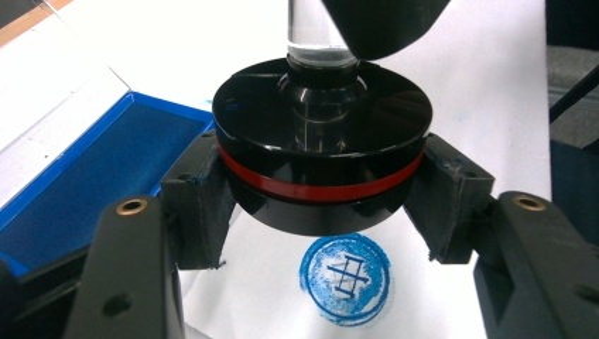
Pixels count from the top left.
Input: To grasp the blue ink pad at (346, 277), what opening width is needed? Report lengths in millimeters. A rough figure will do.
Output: 44 mm
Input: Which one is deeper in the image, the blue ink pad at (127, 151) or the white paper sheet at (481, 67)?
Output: the white paper sheet
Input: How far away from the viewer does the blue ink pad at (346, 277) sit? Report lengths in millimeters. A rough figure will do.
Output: 149 mm
